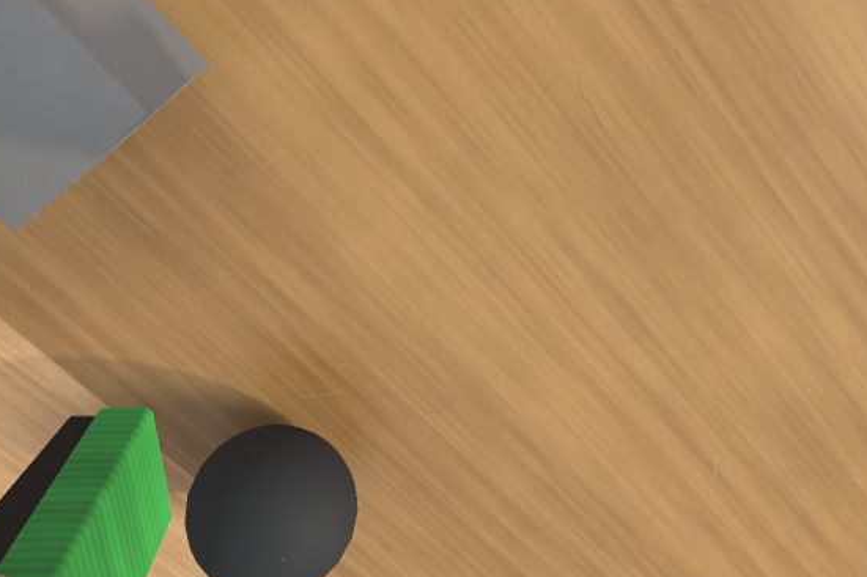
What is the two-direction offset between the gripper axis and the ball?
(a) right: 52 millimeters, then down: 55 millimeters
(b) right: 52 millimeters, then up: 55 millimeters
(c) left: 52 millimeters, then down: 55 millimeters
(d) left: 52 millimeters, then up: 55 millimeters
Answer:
(c) left: 52 millimeters, then down: 55 millimeters
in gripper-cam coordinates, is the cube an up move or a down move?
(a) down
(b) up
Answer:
(b) up
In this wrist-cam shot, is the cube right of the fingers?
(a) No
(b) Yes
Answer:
(a) No
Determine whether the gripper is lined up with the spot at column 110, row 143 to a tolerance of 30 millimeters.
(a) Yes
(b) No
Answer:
(b) No
